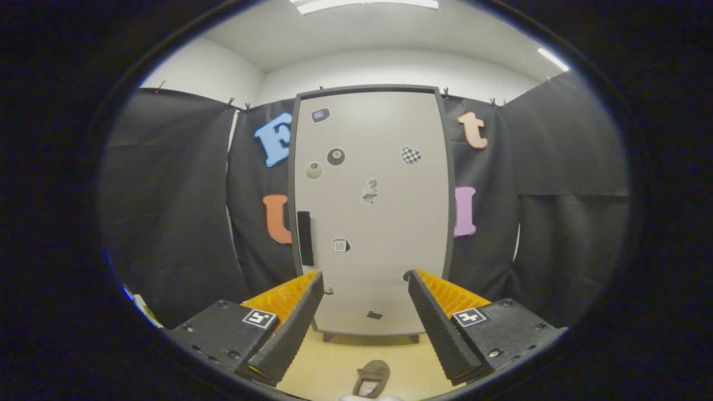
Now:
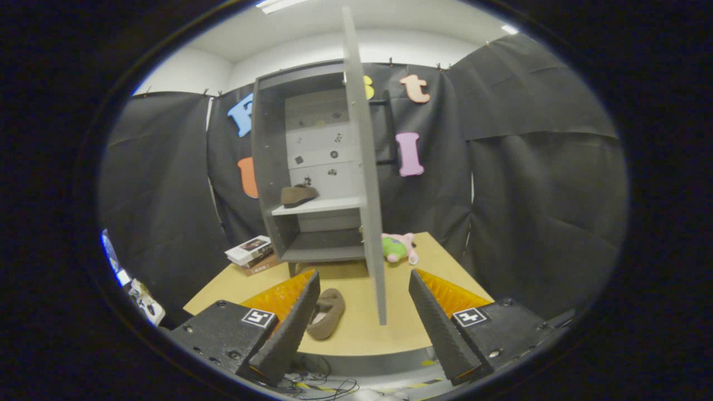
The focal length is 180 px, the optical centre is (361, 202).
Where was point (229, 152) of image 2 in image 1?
[253, 183]
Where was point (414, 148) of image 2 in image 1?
[469, 205]
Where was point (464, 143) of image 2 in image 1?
[516, 197]
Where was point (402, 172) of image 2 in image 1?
[455, 233]
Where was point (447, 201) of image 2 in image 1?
[490, 260]
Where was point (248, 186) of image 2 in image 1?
[273, 227]
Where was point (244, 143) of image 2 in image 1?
[271, 175]
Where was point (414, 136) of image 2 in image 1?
[471, 191]
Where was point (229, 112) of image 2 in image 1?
[257, 133]
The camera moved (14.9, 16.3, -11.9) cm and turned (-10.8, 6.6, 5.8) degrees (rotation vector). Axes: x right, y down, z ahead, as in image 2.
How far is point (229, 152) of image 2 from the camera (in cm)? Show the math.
Same point in image 1: (253, 183)
Lens distortion: too large to triangulate
Estimated depth: about 92.3 cm
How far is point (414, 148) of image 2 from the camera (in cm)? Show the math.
Same point in image 1: (469, 205)
Lens distortion: too large to triangulate
Estimated depth: about 100.1 cm
